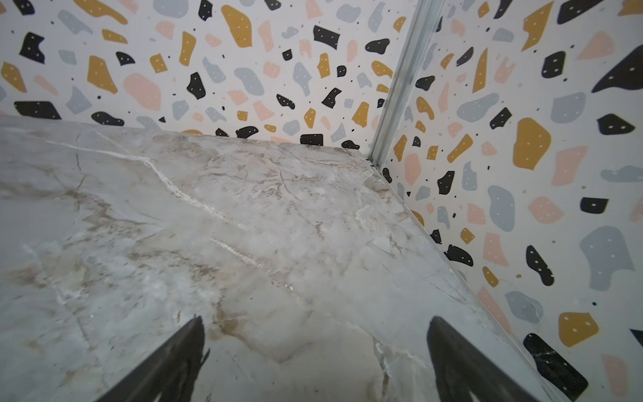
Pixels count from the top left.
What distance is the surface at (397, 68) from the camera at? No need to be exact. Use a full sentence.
In this image, the depth of the surface at (397, 68) is roughly 492 mm.
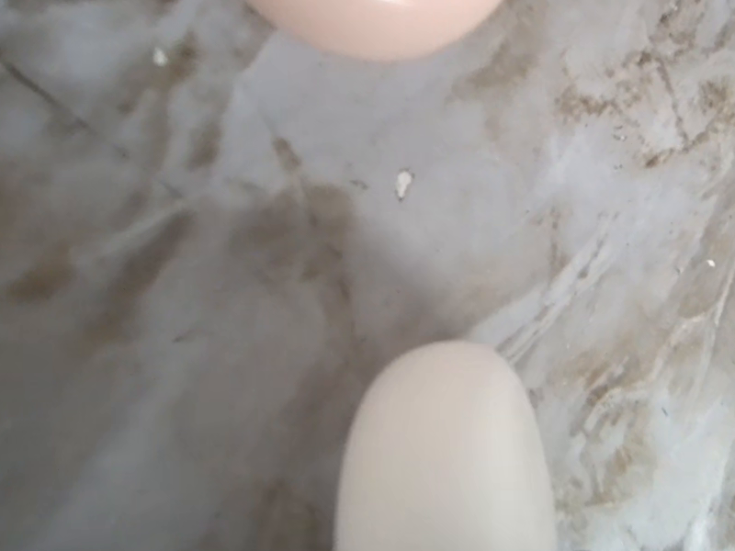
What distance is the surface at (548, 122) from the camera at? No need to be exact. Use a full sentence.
In this image, the depth of the surface at (548, 122) is roughly 107 mm.
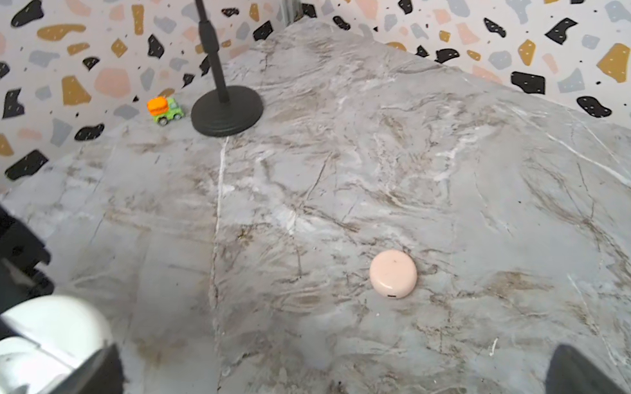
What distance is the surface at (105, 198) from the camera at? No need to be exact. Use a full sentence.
In this image, the depth of the surface at (105, 198) is roughly 606 mm.
